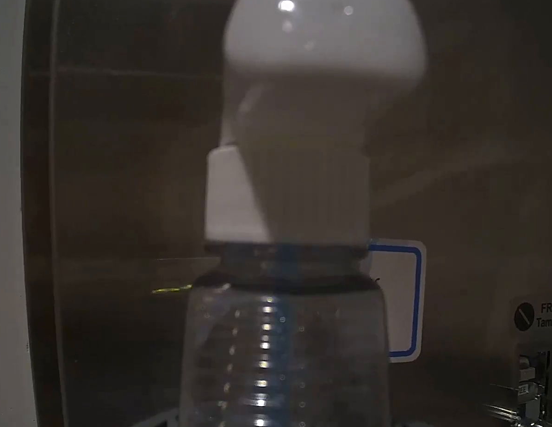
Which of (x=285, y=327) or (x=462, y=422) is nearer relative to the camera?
(x=285, y=327)

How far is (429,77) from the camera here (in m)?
0.222

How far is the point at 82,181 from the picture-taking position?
16.6cm

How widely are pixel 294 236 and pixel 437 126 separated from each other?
0.559 ft

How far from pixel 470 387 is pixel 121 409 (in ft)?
0.573

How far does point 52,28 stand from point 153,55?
3.8cm

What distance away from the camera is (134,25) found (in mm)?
176

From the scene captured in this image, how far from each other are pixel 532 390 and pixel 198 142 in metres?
0.228

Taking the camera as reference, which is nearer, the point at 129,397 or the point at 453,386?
the point at 129,397

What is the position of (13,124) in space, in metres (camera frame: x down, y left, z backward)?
(-0.043, 0.121, -0.205)

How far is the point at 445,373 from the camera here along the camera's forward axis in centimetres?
21.6

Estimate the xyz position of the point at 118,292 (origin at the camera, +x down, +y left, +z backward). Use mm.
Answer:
(29, 60, -167)

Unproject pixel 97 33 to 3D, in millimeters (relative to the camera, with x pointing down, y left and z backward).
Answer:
(-69, 67, -171)

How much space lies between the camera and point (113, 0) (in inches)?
6.85

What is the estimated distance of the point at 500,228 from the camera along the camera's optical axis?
23.3 cm

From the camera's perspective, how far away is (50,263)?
6.36 inches

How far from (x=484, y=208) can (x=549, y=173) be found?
0.182ft

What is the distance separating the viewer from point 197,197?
0.180m

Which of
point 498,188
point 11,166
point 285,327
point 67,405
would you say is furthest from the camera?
point 498,188

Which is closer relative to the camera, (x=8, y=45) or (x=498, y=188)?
(x=8, y=45)

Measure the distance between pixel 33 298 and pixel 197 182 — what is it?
0.097 meters

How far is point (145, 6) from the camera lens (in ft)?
0.584

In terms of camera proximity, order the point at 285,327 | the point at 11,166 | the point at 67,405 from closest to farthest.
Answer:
the point at 285,327
the point at 67,405
the point at 11,166
